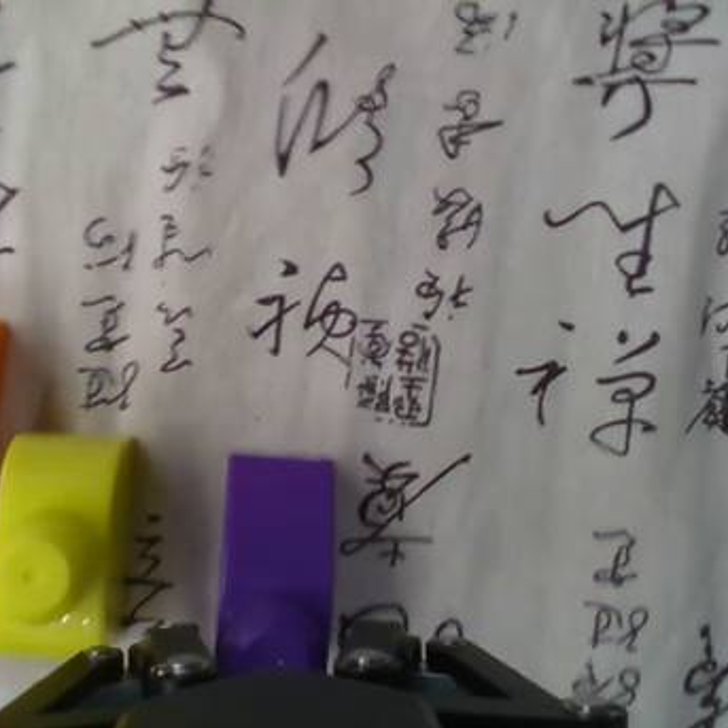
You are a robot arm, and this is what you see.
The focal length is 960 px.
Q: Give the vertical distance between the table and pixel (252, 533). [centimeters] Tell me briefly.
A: Its height is 2.7 cm.
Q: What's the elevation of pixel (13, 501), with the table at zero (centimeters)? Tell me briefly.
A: Its height is 3.8 cm.
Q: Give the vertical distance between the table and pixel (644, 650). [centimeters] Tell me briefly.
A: Its height is 0.0 cm.
